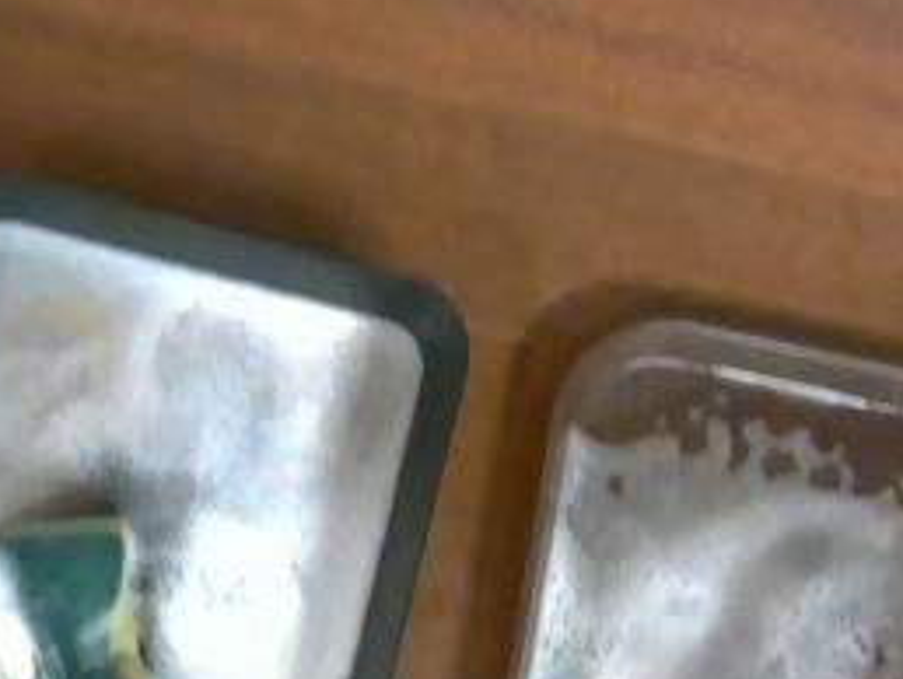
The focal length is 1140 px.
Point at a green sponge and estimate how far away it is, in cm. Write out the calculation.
Position in the image: (57, 565)
Edge pixels: (8, 674), (139, 648)
Span in pixels = sqrt((139 - 8)^2 + (674 - 648)^2) = 134 px
Physical span ≈ 4.4 cm
Distance from the camera = focal length * physical span / span in pixels = 1140 * 4.4 / 134 = 37.4 cm
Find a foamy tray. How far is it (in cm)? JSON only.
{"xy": [148, 369], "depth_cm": 40.8}
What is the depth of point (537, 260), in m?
0.429
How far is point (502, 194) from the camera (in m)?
0.430
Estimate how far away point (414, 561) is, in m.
0.403
